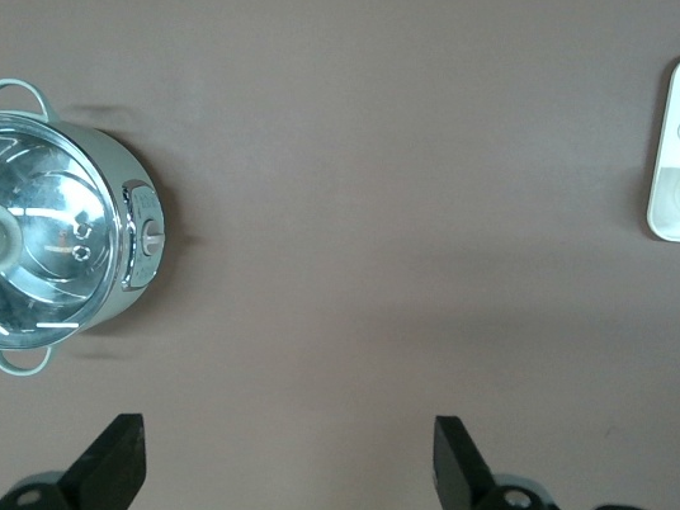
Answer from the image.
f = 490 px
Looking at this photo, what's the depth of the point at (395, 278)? about 625 mm
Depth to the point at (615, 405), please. about 643 mm
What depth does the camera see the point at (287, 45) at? about 589 mm
